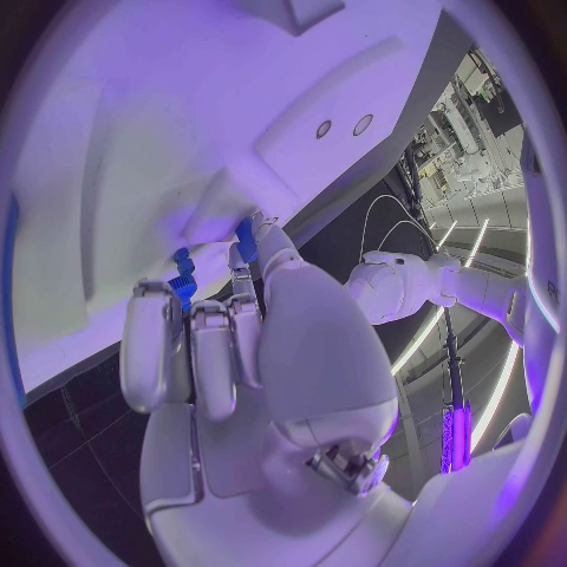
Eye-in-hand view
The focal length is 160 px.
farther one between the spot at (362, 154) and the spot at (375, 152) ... the spot at (375, 152)
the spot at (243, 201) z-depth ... 10.4 centimeters
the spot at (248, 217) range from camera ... 12.1 centimeters
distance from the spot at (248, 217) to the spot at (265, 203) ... 1.7 centimeters
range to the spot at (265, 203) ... 12.5 centimeters
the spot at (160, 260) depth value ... 9.2 centimeters
